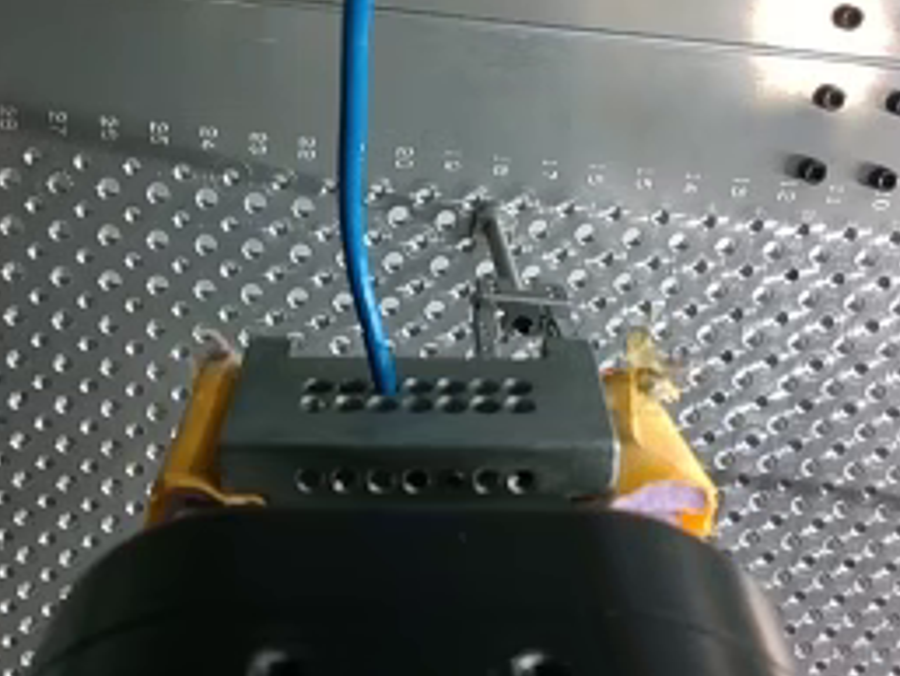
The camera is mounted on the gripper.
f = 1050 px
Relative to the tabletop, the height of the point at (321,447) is 12.9 inches.
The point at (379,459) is 12.9 inches above the tabletop.
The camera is 16.8 inches above the tabletop.
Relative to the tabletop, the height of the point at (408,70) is 0.0 inches.
